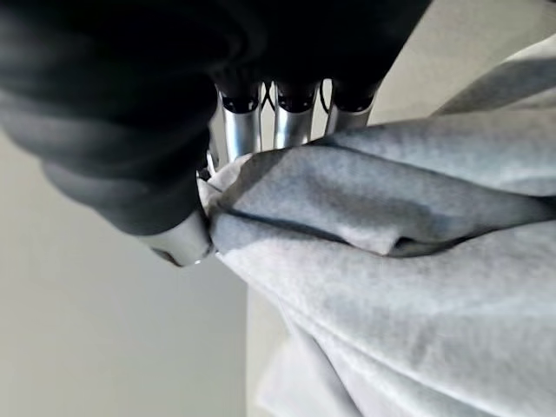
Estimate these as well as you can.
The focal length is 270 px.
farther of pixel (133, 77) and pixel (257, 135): Pixel (257, 135).
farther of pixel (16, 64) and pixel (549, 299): Pixel (549, 299).
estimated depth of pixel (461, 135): 7.7 cm.
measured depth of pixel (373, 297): 7.8 cm.
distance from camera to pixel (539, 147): 7.2 cm.
